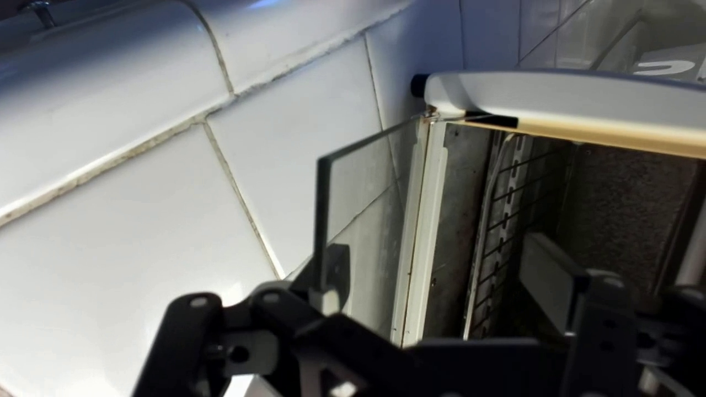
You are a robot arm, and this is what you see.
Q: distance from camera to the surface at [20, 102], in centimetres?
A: 12.5 cm
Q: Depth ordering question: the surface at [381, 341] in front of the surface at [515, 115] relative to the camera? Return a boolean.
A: True
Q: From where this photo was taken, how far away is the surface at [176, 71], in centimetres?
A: 15.8 cm
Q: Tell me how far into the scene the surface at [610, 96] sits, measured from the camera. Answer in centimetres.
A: 19.9 cm
